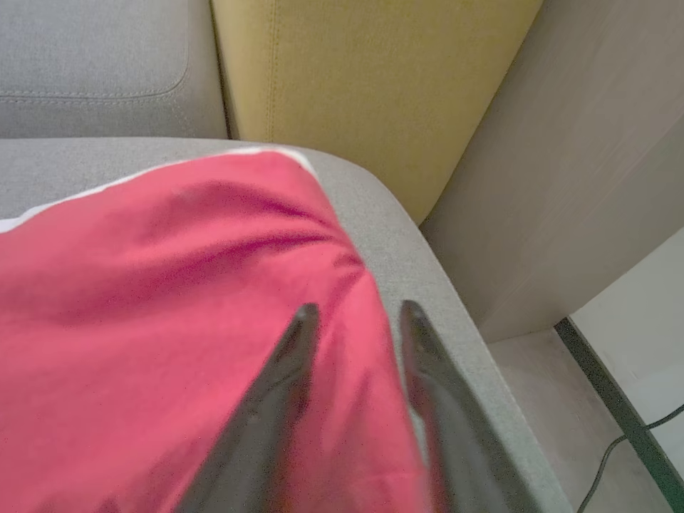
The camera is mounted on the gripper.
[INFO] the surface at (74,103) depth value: 34.8 cm
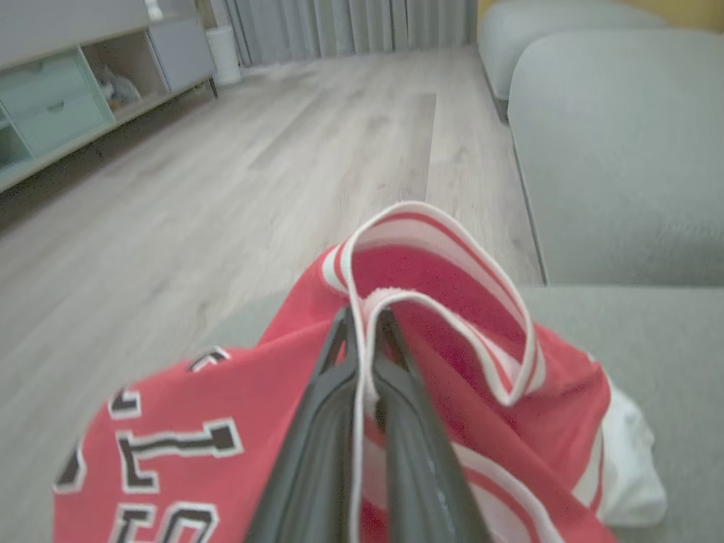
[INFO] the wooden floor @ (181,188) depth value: 143.8 cm
